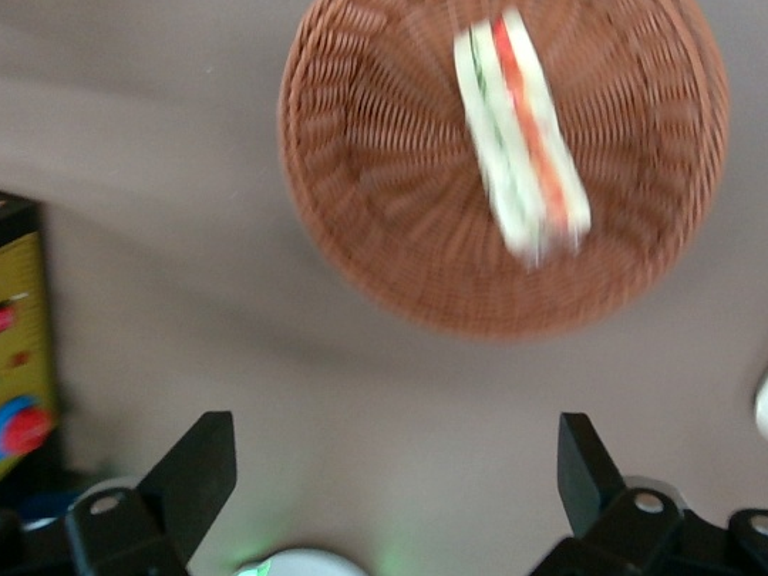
How much up-down offset separates the basket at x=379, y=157 from the TCP's approach line in the tool frame? Reply in plain English.
0.074 m up relative to the gripper axis.
Project the fingertip-to-basket vector onto the approach axis: how long is it? Reply in plain English.
Roughly 0.273 m.
How much lateral travel brings the tool tip in line with the basket? Reply in plain English.
My estimate is 0.034 m to the left.
